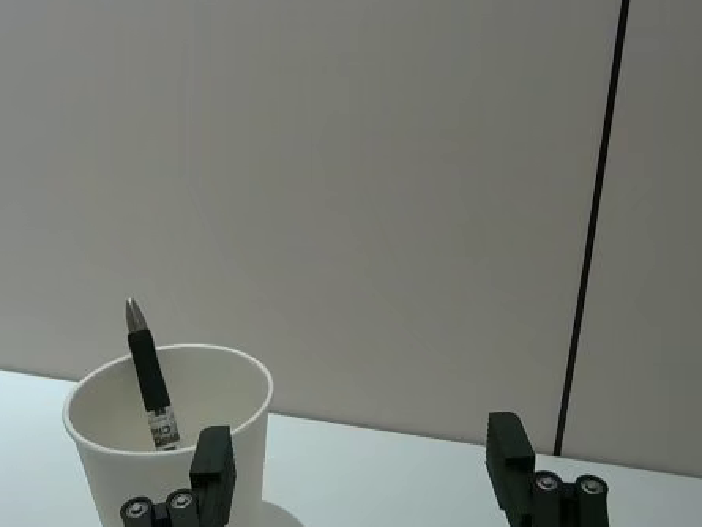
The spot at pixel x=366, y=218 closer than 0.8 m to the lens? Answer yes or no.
Yes
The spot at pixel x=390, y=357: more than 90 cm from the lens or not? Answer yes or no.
No
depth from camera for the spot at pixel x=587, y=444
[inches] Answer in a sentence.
The z-distance from the camera to the spot at pixel x=587, y=444 is 16.0 in.
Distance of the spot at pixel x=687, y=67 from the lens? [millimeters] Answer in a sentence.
The range from the camera to the spot at pixel x=687, y=67 is 314 mm.
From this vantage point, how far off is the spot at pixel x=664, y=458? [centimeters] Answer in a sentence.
Seen from the camera, the spot at pixel x=664, y=458 lies at a depth of 39.8 cm.
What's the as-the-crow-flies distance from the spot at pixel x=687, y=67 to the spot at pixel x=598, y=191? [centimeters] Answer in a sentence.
The distance of the spot at pixel x=687, y=67 from the spot at pixel x=598, y=191 is about 7.6 cm.
